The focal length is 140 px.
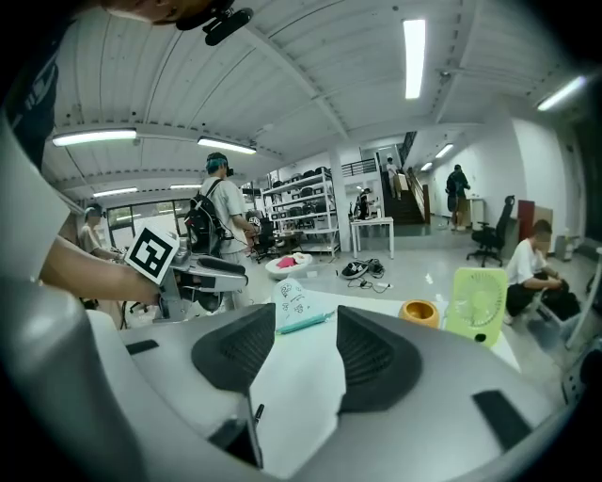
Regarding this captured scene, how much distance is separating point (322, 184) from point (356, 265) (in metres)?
1.991

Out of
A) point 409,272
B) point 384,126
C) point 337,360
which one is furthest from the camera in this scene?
point 384,126

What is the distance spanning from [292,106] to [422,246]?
3.708 m

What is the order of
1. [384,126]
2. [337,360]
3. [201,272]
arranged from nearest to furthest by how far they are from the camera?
[201,272], [337,360], [384,126]

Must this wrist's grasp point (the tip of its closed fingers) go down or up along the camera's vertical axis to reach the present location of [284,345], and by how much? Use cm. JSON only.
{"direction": "down", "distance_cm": 20.4}

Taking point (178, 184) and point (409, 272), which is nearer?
point (409, 272)

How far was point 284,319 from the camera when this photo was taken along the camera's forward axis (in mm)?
357

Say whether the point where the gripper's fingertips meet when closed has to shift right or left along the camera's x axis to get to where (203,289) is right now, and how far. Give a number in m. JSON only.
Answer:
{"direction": "left", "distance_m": 0.150}

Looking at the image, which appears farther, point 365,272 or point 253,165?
point 253,165

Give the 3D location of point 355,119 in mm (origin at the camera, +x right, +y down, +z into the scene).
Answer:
(1057, -2410, 2296)

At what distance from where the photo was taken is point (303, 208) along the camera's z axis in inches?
139.45

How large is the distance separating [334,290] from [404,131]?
3424 mm

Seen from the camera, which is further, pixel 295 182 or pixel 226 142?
pixel 295 182

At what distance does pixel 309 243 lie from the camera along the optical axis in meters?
3.982

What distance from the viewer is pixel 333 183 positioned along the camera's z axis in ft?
10.693

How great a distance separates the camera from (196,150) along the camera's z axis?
2.463 meters

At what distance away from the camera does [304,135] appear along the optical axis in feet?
9.392

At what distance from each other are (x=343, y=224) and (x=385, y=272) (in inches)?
64.87

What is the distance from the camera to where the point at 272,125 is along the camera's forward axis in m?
1.958

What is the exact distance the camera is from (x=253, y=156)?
3549 mm

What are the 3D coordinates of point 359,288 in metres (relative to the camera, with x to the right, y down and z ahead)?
(0.748, 0.659, 1.746)

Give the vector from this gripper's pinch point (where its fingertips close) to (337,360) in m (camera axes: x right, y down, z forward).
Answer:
(0.078, 0.200, 0.133)

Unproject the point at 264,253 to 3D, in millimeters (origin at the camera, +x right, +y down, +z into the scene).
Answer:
(-1050, 425, 3867)

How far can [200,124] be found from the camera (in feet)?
5.687

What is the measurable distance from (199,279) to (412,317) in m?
0.420

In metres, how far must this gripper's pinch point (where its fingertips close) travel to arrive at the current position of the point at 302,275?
2.022

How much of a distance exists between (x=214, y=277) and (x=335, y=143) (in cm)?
380.4
